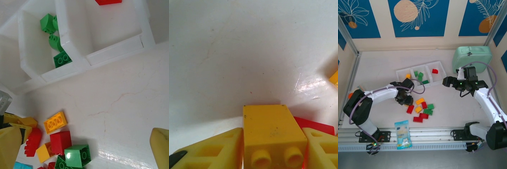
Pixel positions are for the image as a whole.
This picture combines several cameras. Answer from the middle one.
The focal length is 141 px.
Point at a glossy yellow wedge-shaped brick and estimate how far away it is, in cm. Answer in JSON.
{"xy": [270, 120], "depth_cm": 8.3}
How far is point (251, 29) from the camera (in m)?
0.09
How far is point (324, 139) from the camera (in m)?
0.07
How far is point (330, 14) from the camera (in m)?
0.09
